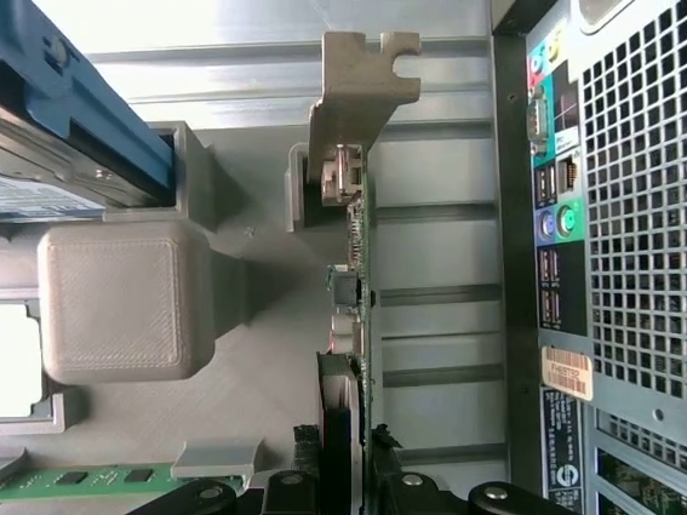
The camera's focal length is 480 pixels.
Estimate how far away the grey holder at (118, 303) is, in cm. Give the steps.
Real span ≈ 3.0 cm
Edge pixels: (123, 222), (131, 382)
Span in the image = √((131 - 123)² + (382 - 222)²) = 160 px
Distance = focal length · real span / span in the image = 480 · 3.0 / 160 = 9.0 cm
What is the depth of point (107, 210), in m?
0.18
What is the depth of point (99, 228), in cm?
8.7
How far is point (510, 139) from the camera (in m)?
0.21
